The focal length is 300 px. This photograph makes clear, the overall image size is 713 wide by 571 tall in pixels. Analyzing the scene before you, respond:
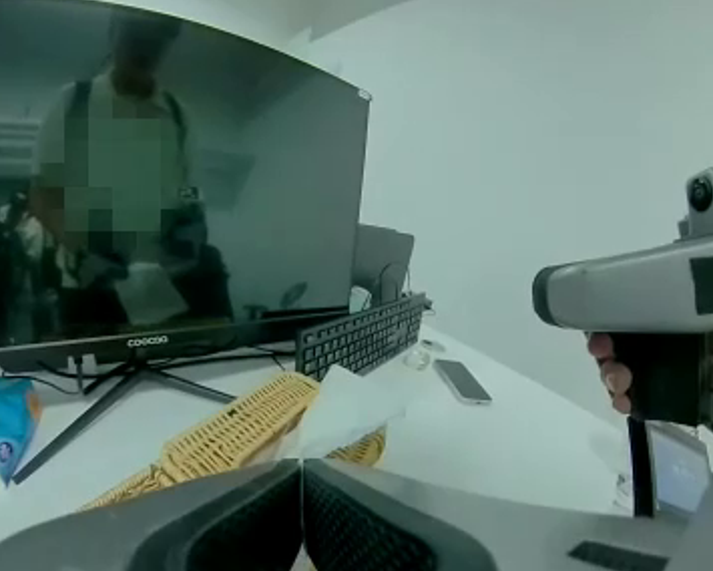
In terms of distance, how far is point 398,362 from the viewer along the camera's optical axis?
2.050ft

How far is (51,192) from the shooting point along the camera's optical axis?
0.590 ft

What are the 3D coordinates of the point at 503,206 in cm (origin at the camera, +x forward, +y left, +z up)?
(137.5, -68.0, 36.7)

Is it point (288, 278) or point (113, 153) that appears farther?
point (288, 278)

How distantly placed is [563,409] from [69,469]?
2.751ft

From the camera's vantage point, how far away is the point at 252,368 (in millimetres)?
465

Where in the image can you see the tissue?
[350, 399]

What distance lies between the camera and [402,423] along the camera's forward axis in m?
0.43

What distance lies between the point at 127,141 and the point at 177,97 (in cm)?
7.0

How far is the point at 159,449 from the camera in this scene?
249 millimetres

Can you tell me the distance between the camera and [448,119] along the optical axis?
1539mm

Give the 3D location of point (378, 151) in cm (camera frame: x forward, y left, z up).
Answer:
(184.9, -15.4, 82.9)

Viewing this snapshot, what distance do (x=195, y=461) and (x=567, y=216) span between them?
148.7cm

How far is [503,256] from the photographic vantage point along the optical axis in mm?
1377

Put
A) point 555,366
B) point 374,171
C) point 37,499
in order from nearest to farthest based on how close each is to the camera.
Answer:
point 37,499 → point 555,366 → point 374,171

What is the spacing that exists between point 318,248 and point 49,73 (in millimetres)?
368

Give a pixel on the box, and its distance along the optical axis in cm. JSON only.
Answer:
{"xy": [227, 431], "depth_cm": 20.9}

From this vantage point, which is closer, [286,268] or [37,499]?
[37,499]

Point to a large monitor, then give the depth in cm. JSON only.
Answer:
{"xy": [115, 179], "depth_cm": 22.2}

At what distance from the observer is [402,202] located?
173.8 cm
